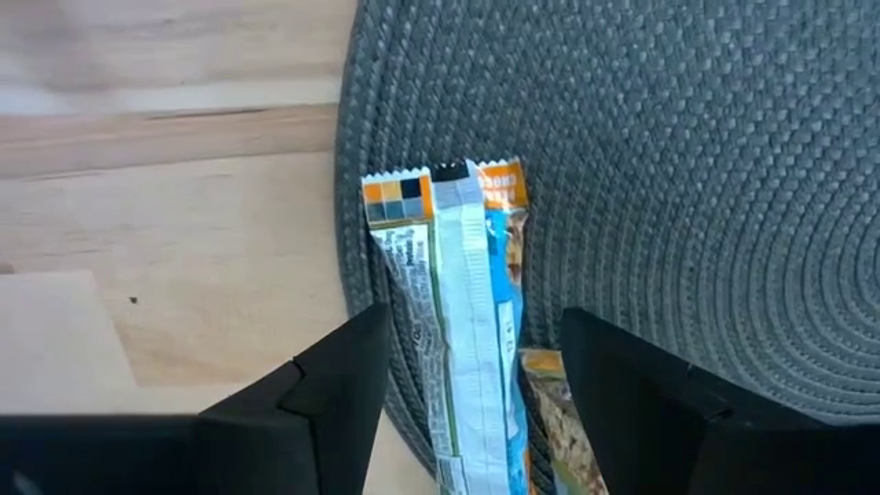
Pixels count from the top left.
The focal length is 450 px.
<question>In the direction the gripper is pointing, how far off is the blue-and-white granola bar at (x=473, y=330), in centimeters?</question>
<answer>The blue-and-white granola bar at (x=473, y=330): 1.0 cm.</answer>
